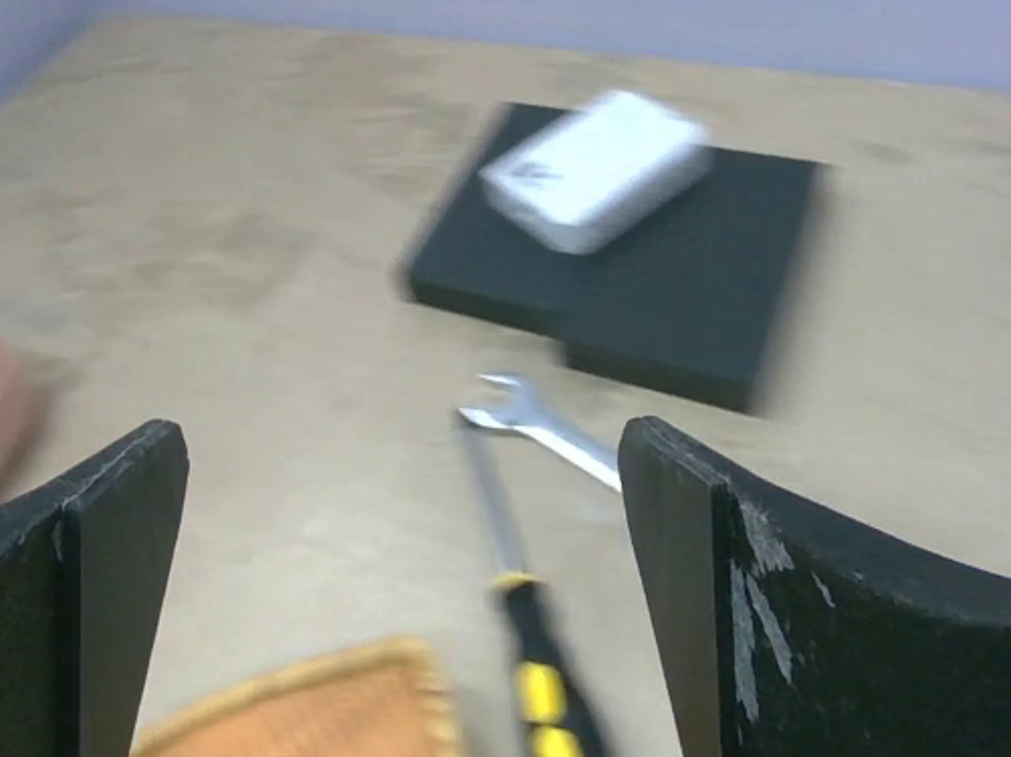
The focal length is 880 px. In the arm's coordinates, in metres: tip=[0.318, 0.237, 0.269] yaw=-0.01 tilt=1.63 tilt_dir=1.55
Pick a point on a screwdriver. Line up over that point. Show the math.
Screwdriver: at (559, 727)
Spot straight below the gripper: below the picture
Gap right in the picture ≈ 0.006 m
Gap up in the picture ≈ 0.036 m
Picture right, in the arm's axes = (cos(yaw), sin(yaw)) = (cos(-0.01), sin(-0.01)) = (1.000, -0.010)
Picture up, in the arm's axes = (-sin(yaw), cos(yaw)) = (0.010, 1.000)
Move = gap right × picture right + gap up × picture up = 0.006 × (1.000, -0.010) + 0.036 × (0.010, 1.000) = (0.006, 0.036) m
Target = tip + move = (0.318, 0.237) + (0.006, 0.036) = (0.324, 0.273) m
Length of the move = √(0.006² + 0.036²) = 0.036 m
Already lined up (within 0.02 m)? 0.036 ≥ 0.02, so no
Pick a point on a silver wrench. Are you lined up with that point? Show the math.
Silver wrench: at (519, 414)
Spot straight below the gripper: below the picture
Gap right in the picture ≈ 0.002 m
Gap up in the picture ≈ 0.192 m
Picture right, in the arm's axes = (cos(yaw), sin(yaw)) = (cos(-0.01), sin(-0.01)) = (1.000, -0.010)
Picture up, in the arm's axes = (-sin(yaw), cos(yaw)) = (0.010, 1.000)
Move = gap right × picture right + gap up × picture up = 0.002 × (1.000, -0.010) + 0.192 × (0.010, 1.000) = (0.004, 0.192) m
Target = tip + move = (0.318, 0.237) + (0.004, 0.192) = (0.322, 0.429) m
Length of the move = √(0.004² + 0.192²) = 0.192 m
Lined up (within 0.02 m)? 0.192 ≥ 0.02, so no
